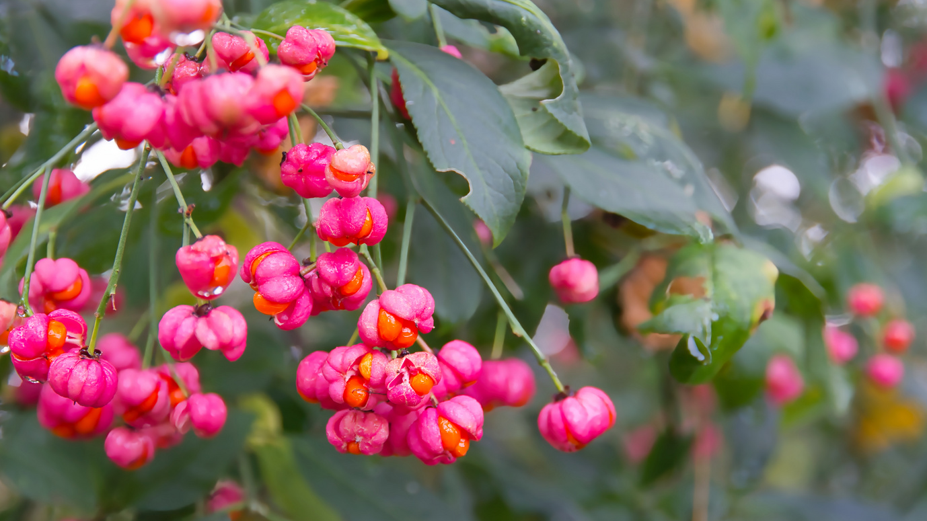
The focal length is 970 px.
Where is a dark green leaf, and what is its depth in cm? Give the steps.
Pixel: (466, 131)
Endpoints: (408, 42), (516, 216)
Size in the image = √((516 − 408)² + (216 − 42)²) = 205 px
Real size ≈ 3.1 cm
Depth = focal length × real size / size in the image = 970 × 3.1 / 205 = 14.7 cm
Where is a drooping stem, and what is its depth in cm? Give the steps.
Pixel: (120, 251)
Endpoints: (89, 353), (148, 144)
Size in the image = √((148 − 89)² + (353 − 144)²) = 217 px
Real size ≈ 3.1 cm
Depth = focal length × real size / size in the image = 970 × 3.1 / 217 = 13.9 cm
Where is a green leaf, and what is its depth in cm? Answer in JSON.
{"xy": [510, 19], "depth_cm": 14.6}
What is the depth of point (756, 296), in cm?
16.3
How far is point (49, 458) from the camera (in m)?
0.202
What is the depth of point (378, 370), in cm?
13.4
